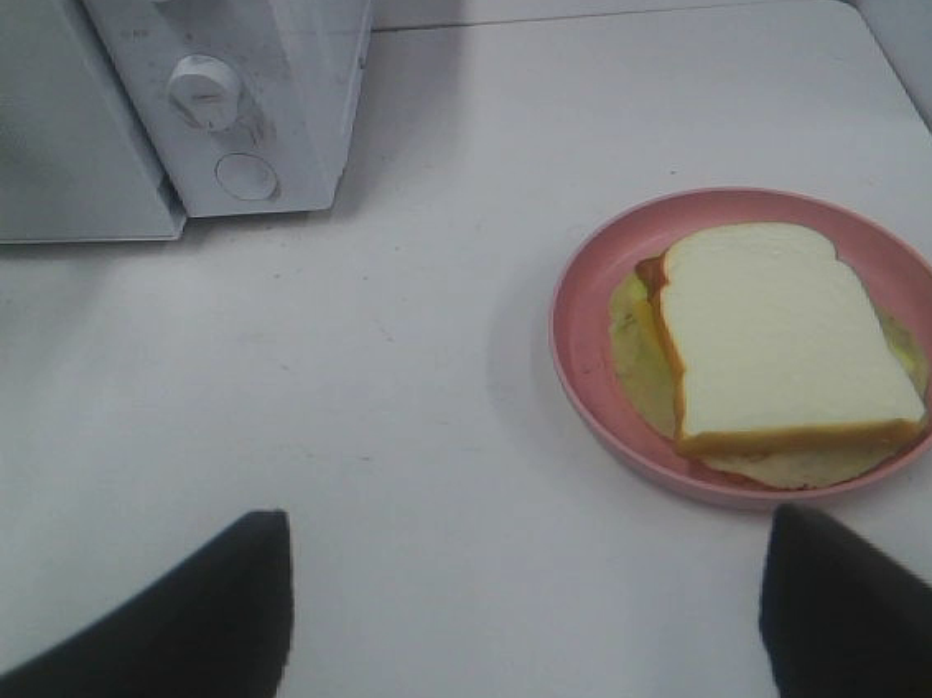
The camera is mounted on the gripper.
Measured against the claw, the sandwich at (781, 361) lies right.
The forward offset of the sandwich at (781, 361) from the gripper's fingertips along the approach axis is 25.3 centimeters.
